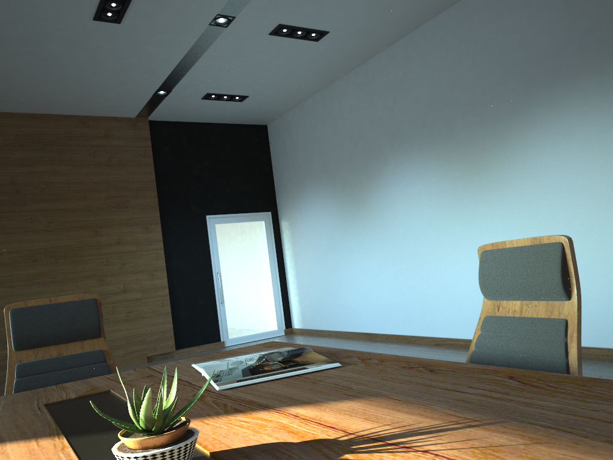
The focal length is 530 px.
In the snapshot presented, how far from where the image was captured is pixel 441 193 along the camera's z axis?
608 centimetres

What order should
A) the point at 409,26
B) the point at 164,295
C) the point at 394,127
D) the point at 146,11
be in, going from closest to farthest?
the point at 146,11
the point at 409,26
the point at 394,127
the point at 164,295

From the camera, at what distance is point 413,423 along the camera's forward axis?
3.29ft

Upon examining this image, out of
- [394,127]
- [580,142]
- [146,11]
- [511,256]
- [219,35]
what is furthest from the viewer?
[394,127]

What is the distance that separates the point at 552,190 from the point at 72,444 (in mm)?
4787

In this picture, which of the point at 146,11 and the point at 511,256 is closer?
the point at 511,256

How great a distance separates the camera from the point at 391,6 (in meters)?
5.55

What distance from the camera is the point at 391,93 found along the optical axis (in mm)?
6625

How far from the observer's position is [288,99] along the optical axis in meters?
8.13

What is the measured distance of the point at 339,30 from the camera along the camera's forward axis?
596 cm

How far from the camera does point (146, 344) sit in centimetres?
789

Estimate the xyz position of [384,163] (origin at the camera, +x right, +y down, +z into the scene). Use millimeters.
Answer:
(1004, -1182, 6870)

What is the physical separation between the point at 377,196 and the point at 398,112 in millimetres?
1121

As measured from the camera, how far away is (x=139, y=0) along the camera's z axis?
483 centimetres

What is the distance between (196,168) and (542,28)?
5520mm

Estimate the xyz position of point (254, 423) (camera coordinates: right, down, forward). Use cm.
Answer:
(-11, 36, 114)

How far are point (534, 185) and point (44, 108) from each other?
20.6ft

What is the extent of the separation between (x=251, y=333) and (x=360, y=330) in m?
2.15

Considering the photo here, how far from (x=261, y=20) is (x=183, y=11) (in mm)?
818

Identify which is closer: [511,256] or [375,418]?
[375,418]

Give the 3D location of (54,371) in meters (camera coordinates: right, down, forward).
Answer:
(-1.10, 0.51, 2.31)

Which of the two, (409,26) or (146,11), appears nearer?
(146,11)

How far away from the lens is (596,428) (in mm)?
863
